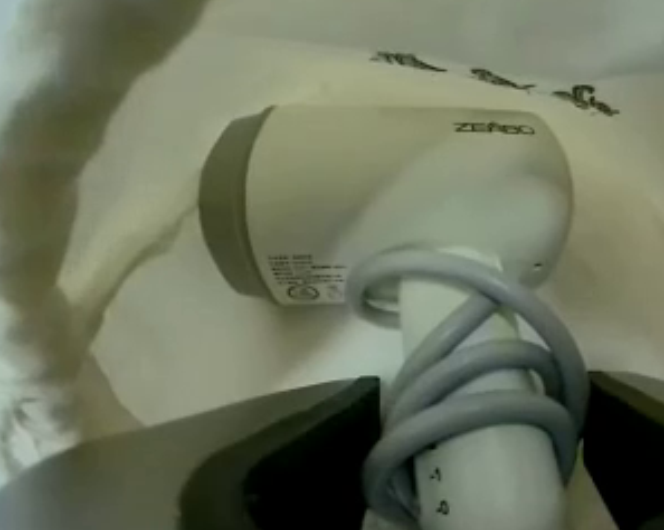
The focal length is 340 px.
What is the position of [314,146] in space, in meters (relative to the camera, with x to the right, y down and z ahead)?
(-0.006, -0.032, 0.093)

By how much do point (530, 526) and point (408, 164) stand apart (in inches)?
3.50

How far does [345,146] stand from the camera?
9.1cm

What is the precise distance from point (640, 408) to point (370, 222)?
7.9cm

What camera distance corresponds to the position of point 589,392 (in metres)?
0.065

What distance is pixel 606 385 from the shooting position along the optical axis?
0.197ft

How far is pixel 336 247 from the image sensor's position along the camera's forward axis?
0.319ft

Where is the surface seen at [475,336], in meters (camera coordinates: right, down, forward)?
(0.031, 0.017, 0.072)

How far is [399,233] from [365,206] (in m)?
0.011

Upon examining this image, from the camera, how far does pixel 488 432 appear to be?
6.1cm

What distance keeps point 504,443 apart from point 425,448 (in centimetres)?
1.7

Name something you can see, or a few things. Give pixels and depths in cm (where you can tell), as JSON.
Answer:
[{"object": "hair dryer", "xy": [399, 206], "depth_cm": 8.8}, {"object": "grey cord", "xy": [490, 367]}]

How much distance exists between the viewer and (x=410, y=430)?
6.9 centimetres

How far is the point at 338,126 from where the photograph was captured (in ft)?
0.308

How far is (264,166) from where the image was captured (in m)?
0.097
